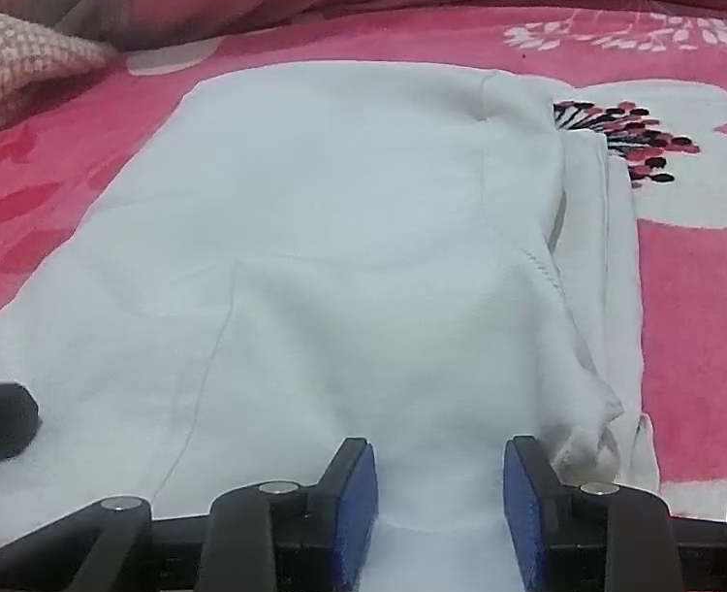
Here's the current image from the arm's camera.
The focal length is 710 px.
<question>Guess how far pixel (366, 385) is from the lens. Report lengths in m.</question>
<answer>0.156</answer>
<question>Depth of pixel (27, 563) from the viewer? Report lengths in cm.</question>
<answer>7.5</answer>
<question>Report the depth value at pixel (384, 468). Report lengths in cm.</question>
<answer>14.1</answer>
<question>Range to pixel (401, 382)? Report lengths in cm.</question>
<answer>15.5</answer>
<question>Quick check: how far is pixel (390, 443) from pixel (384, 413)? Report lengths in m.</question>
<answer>0.007</answer>
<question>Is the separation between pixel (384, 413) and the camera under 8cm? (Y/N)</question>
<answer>N</answer>
